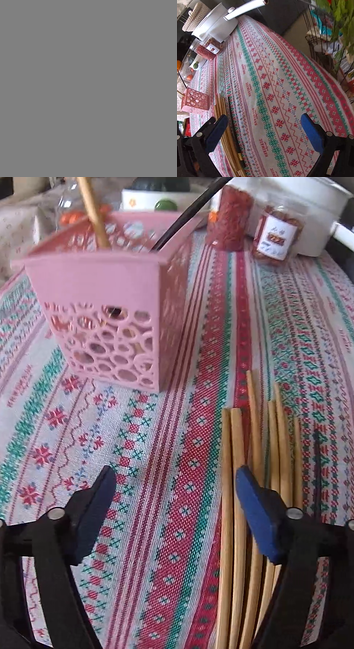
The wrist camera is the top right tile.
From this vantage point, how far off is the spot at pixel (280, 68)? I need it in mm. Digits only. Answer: 191
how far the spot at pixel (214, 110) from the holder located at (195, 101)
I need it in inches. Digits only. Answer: 3.3
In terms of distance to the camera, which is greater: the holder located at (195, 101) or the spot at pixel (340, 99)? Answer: holder located at (195, 101)
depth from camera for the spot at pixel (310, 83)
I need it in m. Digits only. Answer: 0.153
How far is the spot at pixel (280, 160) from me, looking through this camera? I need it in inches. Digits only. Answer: 5.1
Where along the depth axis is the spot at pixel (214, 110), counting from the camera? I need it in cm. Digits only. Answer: 25.3
